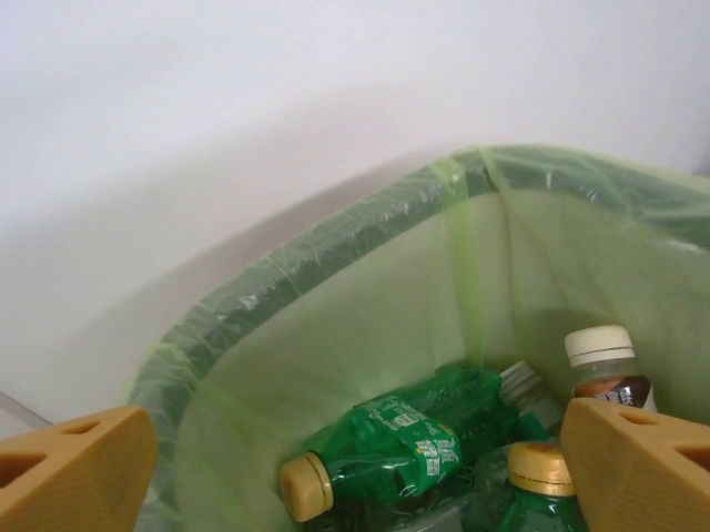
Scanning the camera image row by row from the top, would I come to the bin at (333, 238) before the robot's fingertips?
yes

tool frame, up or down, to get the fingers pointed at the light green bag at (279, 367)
down

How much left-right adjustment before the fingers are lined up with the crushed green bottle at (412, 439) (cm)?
3.3 to the right

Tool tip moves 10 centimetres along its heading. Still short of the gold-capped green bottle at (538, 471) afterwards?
no

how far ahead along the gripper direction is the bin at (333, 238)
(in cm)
12.1

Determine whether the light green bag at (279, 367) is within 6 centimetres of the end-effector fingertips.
no

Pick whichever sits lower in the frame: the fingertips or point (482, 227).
the fingertips

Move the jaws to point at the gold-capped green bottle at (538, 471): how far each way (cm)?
8.4 to the right; 9.8 down

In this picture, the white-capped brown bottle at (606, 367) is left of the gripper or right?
right

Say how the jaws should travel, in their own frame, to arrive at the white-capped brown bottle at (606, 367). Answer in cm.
13.0 to the right; 7.3 down; 10.6 forward

